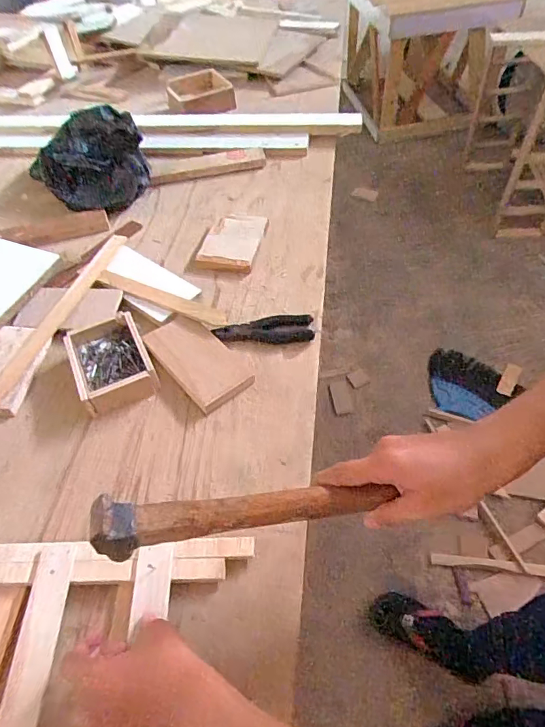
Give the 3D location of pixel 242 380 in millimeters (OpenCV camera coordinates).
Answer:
(-41, 22, 619)

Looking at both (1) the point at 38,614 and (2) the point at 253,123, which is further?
(2) the point at 253,123

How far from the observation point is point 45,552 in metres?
0.48

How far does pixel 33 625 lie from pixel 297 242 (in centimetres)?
66.5

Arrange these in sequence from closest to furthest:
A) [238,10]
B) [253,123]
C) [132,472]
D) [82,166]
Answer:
1. [132,472]
2. [82,166]
3. [253,123]
4. [238,10]

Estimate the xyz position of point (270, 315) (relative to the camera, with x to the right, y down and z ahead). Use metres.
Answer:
(-0.002, -0.071, 0.684)

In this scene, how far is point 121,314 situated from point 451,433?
482 millimetres

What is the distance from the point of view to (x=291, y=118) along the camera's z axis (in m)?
1.04

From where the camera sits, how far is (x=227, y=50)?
157.6cm

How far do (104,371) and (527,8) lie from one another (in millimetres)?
2422

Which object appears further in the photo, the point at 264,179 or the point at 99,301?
the point at 264,179

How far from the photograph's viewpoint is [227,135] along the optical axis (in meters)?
1.02

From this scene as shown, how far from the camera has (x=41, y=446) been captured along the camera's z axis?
58.0 centimetres

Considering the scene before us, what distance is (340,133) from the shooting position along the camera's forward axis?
103.0 centimetres

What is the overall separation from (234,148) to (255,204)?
178 mm

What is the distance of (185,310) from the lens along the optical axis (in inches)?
26.89

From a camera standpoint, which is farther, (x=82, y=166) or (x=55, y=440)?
(x=82, y=166)

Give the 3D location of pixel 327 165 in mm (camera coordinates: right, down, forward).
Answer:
(113, -407, 945)

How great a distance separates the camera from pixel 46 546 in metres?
0.48

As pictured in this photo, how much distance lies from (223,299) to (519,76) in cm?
205.1

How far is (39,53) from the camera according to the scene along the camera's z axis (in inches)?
50.78

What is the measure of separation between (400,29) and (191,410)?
256.8cm

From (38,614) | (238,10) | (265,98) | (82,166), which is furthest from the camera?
(238,10)
